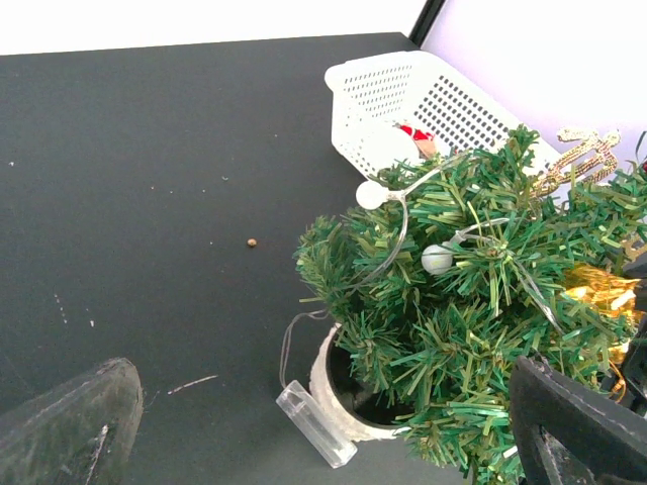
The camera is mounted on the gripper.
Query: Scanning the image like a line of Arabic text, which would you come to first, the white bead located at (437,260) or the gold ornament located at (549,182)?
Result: the gold ornament
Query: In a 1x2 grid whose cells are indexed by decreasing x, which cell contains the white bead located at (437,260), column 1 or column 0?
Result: column 0
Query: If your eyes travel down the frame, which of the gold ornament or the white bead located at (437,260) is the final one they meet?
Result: the white bead
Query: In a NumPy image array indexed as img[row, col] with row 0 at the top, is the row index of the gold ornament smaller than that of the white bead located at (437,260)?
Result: yes
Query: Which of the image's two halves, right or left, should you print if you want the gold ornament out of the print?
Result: left
